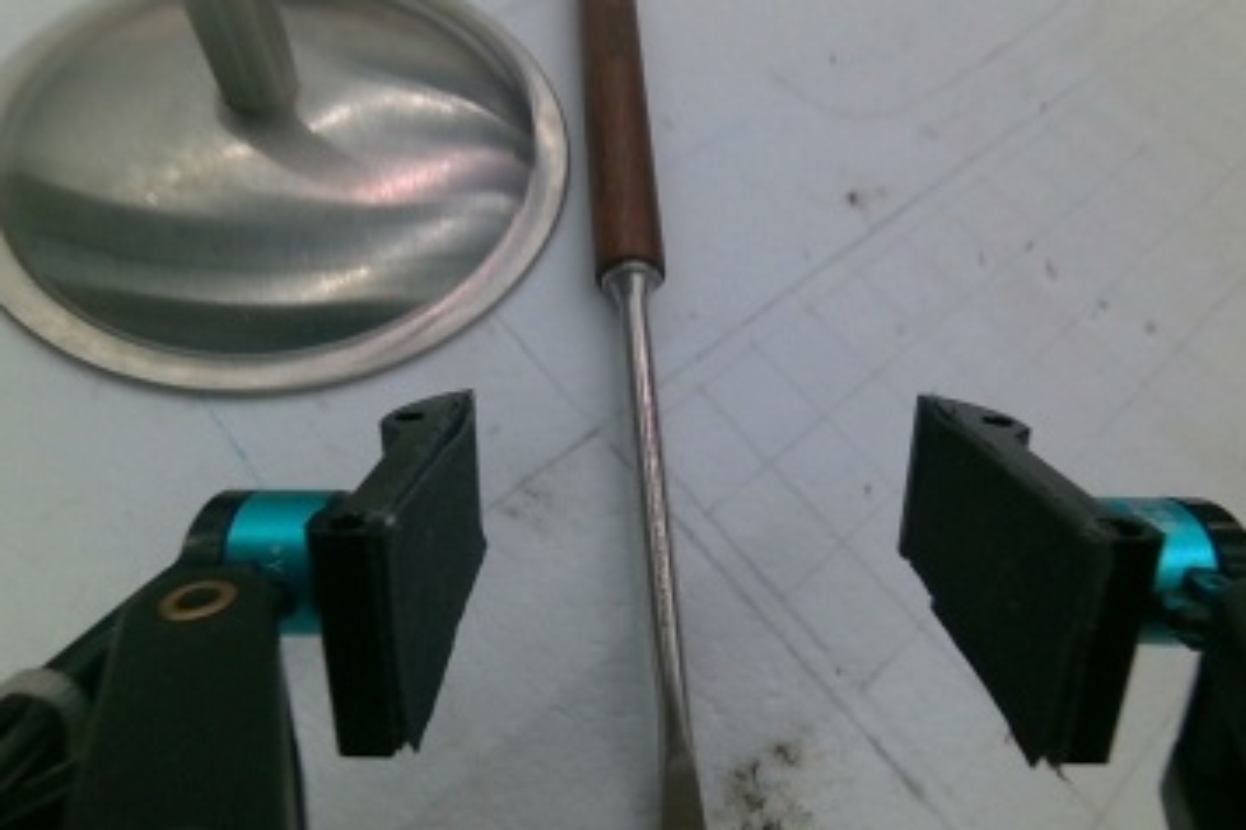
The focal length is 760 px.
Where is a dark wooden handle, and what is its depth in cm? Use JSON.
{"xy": [621, 169], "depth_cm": 19.1}
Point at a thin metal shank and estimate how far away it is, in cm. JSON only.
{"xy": [631, 278], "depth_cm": 18.1}
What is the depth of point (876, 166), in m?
0.225
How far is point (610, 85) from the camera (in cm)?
20.4
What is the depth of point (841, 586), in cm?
16.6
